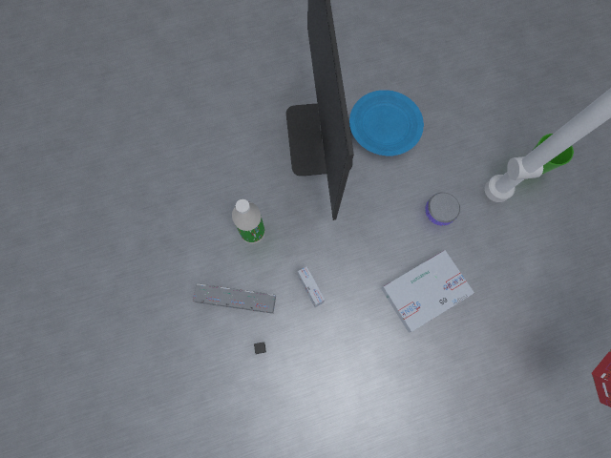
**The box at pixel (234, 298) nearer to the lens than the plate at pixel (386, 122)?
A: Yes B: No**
A

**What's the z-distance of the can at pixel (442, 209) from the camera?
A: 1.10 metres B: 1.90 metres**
A

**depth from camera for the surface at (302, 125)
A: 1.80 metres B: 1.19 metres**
B

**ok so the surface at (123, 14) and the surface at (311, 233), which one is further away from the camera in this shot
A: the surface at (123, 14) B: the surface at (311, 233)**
A

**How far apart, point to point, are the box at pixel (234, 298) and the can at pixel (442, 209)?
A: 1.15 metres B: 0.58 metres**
B

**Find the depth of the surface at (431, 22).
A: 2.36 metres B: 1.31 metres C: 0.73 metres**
B

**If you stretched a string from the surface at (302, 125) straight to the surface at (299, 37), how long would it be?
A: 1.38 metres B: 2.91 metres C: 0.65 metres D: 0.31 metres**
D

